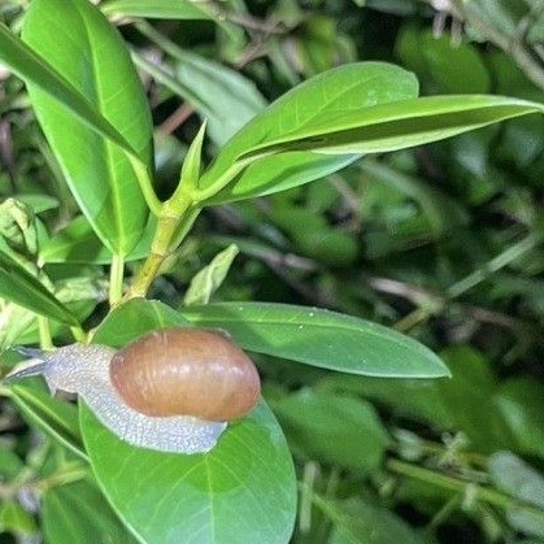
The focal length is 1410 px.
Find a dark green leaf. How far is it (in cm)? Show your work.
Pixel: (318, 339)
Opposite edges: (183, 310), (445, 368)
Size in pixels = sqrt((445 - 183)^2 + (368 - 310)^2) = 268 px
Physical size: about 5.4 cm
Distance = focal length * physical size / size in pixels = 1410 * 5.4 / 268 = 28.4 cm
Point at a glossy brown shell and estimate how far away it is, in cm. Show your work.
Pixel: (186, 375)
Opposite edges: (109, 366), (259, 383)
Size in pixels = sqrt((259 - 109)^2 + (383 - 366)^2) = 151 px
Physical size: about 2.9 cm
Distance = focal length * physical size / size in pixels = 1410 * 2.9 / 151 = 27.1 cm
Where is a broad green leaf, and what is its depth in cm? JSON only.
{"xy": [199, 487], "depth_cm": 26.3}
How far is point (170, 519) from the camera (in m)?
0.258
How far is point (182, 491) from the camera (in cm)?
26.2
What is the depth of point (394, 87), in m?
0.284
